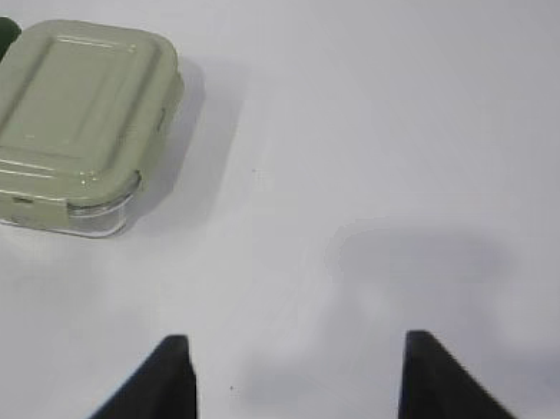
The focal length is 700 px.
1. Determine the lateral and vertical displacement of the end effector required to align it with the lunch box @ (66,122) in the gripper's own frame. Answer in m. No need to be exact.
0.12 m left, 0.03 m down
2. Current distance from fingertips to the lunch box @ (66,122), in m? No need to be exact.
0.31 m
